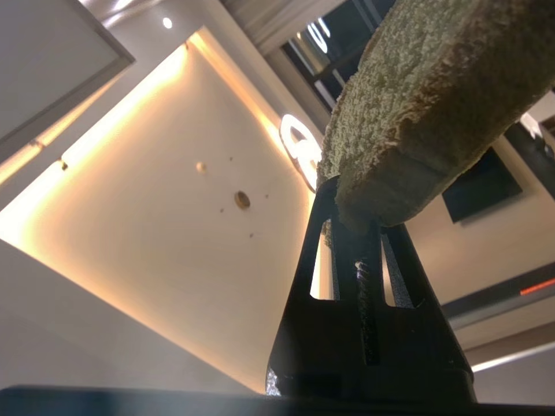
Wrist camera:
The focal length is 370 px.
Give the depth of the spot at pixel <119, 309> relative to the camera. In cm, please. It's about 187.9 centimetres away.
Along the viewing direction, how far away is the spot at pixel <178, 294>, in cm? Close to 237.2 centimetres.
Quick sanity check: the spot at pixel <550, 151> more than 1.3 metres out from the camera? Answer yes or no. yes
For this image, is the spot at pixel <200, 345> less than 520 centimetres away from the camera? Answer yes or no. yes
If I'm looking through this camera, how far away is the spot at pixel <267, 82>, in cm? The spot at pixel <267, 82> sits about 470.2 centimetres away.
